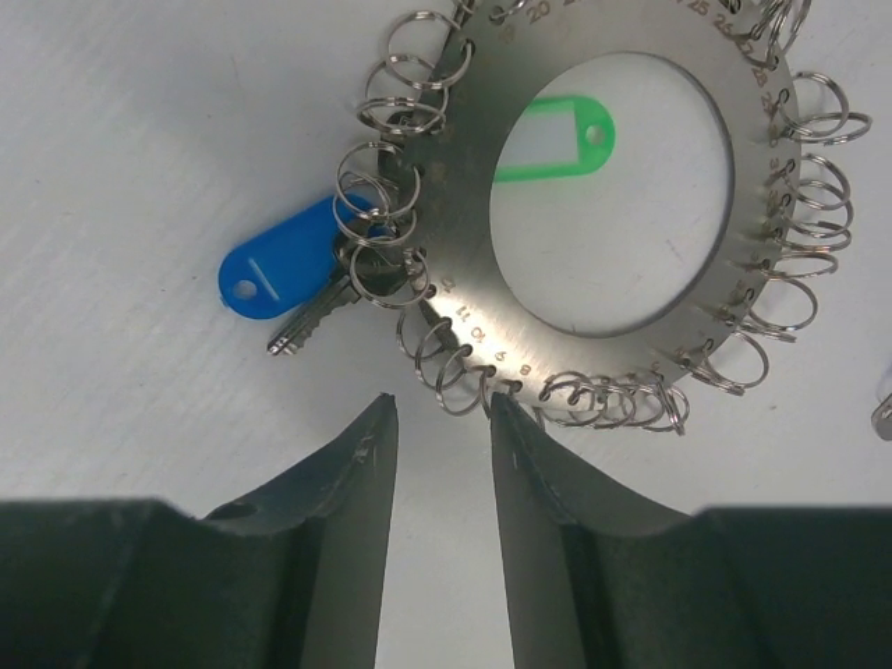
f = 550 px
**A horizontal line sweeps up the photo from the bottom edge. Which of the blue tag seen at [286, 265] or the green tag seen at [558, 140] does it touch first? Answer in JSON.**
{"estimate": "the blue tag"}

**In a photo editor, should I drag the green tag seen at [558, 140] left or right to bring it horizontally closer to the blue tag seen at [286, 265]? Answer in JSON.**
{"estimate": "left"}

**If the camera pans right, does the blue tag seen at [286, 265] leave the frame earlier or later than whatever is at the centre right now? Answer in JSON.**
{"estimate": "earlier"}

